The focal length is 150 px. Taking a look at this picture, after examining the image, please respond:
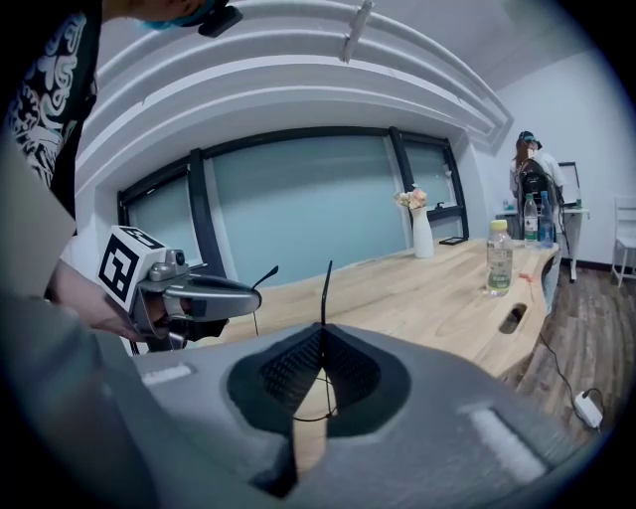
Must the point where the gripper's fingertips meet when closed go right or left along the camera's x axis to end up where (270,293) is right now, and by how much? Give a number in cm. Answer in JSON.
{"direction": "left", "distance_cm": 18.8}

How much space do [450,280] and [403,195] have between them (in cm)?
35.9

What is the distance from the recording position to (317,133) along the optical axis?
76.9 cm

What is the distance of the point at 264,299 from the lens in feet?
1.685

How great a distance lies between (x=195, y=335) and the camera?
0.138 m

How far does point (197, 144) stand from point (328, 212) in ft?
2.870

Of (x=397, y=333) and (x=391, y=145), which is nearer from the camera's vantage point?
(x=397, y=333)

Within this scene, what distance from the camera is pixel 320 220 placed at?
0.861 meters

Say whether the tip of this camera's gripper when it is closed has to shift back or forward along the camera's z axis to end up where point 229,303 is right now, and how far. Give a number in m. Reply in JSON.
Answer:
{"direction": "forward", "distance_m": 0.026}

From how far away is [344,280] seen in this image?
1.778ft

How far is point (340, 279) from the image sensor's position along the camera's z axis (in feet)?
1.847

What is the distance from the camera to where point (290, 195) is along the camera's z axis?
2.664 feet

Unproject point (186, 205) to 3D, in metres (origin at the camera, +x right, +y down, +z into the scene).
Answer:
(-0.779, -0.281, 0.679)

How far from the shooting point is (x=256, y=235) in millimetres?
798

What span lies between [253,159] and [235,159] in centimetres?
11.6

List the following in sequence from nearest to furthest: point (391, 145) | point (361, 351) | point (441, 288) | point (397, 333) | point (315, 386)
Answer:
point (361, 351) < point (315, 386) < point (397, 333) < point (441, 288) < point (391, 145)

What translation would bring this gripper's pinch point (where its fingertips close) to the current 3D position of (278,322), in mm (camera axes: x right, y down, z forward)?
(-99, 122, 248)

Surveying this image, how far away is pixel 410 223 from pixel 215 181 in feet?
4.240

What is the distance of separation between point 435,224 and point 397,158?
59.9 centimetres

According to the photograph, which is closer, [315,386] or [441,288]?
[315,386]

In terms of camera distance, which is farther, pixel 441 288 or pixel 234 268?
pixel 234 268

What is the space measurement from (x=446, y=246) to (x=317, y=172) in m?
0.795

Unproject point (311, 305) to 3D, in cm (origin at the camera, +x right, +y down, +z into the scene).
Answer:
(-2.5, 14.8, 41.2)

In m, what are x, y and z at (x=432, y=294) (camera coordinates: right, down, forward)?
(0.264, 0.097, 0.299)

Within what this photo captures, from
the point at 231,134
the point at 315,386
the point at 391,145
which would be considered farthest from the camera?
the point at 391,145

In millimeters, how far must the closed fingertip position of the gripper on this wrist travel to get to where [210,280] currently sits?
153

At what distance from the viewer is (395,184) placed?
0.933m
